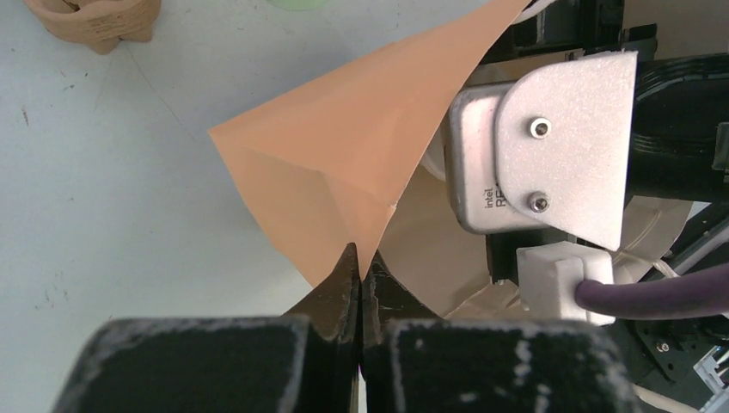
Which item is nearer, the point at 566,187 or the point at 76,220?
the point at 566,187

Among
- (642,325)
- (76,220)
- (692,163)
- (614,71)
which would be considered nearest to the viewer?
(614,71)

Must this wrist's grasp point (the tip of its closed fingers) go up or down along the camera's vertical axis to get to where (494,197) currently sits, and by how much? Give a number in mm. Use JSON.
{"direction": "up", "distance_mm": 21}

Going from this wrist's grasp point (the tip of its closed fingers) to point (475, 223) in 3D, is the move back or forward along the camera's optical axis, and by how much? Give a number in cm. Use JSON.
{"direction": "back", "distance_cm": 4.4}

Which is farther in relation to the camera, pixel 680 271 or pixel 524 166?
pixel 680 271

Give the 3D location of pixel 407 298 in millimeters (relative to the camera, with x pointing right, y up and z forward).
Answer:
(10, -22, 90)

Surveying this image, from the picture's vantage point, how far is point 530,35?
138mm

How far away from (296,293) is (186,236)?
11.8 cm

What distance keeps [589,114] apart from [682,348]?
453 millimetres

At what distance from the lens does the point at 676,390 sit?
38.1cm

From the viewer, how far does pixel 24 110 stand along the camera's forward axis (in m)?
0.358

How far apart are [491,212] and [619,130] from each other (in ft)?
0.123

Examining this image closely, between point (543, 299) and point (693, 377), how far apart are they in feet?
1.434

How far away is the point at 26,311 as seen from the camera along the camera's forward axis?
1.011 feet

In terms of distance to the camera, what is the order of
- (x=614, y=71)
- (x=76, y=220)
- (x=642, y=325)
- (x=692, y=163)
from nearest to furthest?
(x=614, y=71), (x=692, y=163), (x=76, y=220), (x=642, y=325)

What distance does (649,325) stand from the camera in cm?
39.9

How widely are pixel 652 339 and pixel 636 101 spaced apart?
374 mm

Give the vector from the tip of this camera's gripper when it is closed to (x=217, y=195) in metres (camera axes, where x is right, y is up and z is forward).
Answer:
(-0.146, 0.030, 0.217)

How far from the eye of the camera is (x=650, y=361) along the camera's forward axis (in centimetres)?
38.9

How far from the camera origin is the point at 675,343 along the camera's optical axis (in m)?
0.397

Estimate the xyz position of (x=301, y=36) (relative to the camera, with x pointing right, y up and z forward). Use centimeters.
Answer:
(-7.8, 20.6, 44.2)

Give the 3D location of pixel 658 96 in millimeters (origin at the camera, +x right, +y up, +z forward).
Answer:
(109, 41, 136)

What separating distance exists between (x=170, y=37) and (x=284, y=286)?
0.307 m

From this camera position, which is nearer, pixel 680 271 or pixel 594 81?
pixel 594 81

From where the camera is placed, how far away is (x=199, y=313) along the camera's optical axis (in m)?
0.331

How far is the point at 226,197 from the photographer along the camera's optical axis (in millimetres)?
367

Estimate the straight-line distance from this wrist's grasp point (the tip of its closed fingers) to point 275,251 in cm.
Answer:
22.8
